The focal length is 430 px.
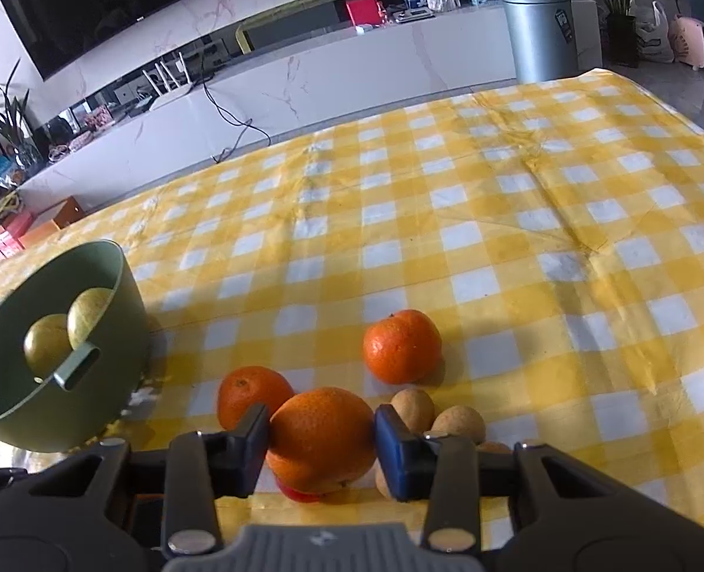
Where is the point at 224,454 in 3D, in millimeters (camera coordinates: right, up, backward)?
(-29, -39, -95)

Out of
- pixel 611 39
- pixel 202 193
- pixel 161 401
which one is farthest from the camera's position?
pixel 611 39

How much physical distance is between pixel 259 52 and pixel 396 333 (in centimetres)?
186.8

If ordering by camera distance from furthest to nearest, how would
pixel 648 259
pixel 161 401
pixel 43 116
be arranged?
pixel 43 116 > pixel 161 401 > pixel 648 259

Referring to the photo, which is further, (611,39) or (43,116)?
(43,116)

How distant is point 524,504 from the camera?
2.77 inches

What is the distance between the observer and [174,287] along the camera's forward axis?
0.395 m

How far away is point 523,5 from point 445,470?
1576 millimetres

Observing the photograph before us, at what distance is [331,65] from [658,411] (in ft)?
5.430

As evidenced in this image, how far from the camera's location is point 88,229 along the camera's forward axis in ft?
1.928

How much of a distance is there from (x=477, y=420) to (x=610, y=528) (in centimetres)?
15.2

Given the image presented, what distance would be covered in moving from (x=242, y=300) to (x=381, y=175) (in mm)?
187

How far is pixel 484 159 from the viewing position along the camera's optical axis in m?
0.400

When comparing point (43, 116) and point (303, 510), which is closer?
point (303, 510)

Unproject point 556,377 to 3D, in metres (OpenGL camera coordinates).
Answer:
(0.112, -0.048, -0.220)

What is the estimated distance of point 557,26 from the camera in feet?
3.882

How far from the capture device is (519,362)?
23.5 cm

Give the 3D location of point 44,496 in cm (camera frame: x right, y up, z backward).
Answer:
(-5.4, -3.7, -5.8)

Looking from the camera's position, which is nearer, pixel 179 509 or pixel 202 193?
pixel 179 509

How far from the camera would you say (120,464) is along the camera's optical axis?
0.075 meters

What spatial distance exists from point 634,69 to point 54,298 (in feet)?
6.685

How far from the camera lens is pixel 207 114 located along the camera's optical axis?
5.414ft

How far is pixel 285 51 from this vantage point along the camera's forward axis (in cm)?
160.0
